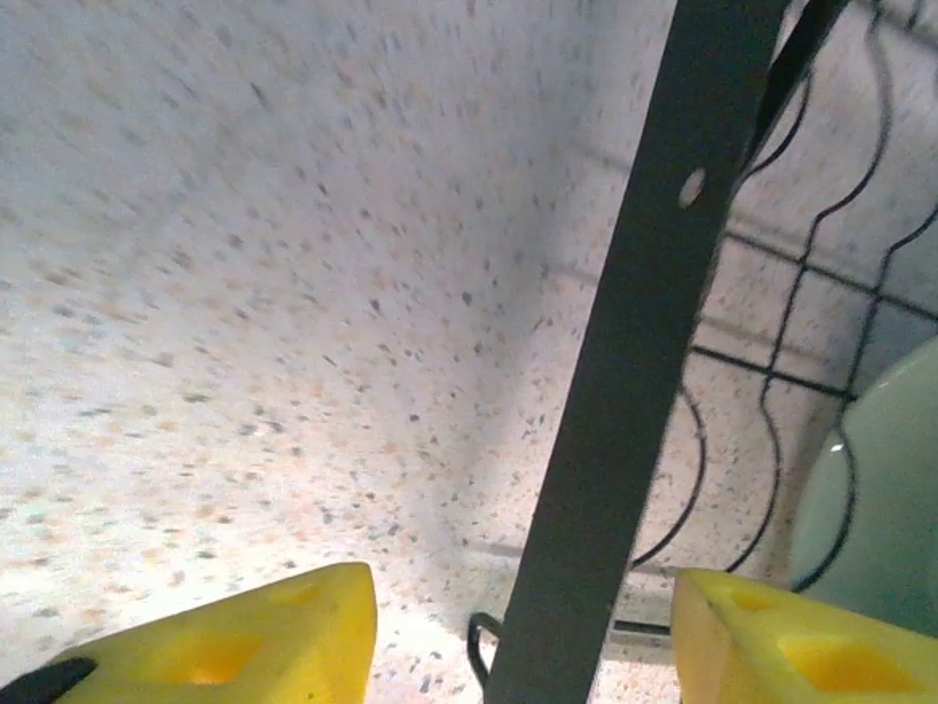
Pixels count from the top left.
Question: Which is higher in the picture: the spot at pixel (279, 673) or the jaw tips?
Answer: the jaw tips

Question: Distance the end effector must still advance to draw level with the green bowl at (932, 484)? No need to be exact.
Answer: 104 millimeters

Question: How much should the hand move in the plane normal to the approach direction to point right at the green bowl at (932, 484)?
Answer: 138 millimeters to the right; 57 millimeters down

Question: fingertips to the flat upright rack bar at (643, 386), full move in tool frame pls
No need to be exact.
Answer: 27 millimeters to the right; 4 millimeters up; 59 millimeters forward

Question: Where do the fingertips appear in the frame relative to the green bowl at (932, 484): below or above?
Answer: below

